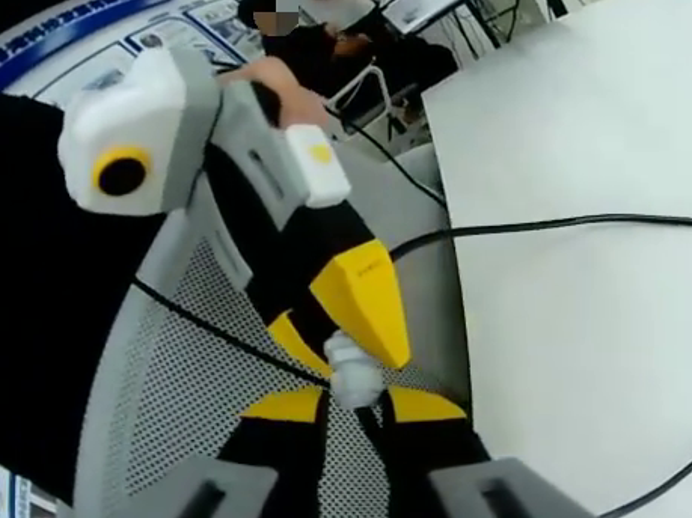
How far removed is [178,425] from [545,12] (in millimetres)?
2220

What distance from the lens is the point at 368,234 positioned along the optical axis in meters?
0.110

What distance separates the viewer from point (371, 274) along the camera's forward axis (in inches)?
4.17

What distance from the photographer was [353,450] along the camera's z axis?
196 millimetres

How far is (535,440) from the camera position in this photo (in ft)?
0.526

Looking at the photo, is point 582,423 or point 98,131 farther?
point 582,423

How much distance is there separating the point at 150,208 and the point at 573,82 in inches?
17.56

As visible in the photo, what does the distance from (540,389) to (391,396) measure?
0.146m

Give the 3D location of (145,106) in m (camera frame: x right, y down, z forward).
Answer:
(-0.073, -0.054, 0.089)

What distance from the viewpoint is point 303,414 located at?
0.084 metres

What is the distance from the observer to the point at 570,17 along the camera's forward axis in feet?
1.052

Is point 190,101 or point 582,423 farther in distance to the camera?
point 582,423

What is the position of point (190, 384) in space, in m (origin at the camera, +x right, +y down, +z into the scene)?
(-0.100, 0.081, 0.176)

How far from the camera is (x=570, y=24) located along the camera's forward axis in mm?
314

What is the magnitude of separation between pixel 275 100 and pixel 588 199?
258 millimetres

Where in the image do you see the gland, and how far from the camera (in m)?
(355, 377), 0.110 m

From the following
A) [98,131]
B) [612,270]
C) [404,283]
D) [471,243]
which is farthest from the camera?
[404,283]

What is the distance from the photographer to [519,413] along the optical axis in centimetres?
18.0
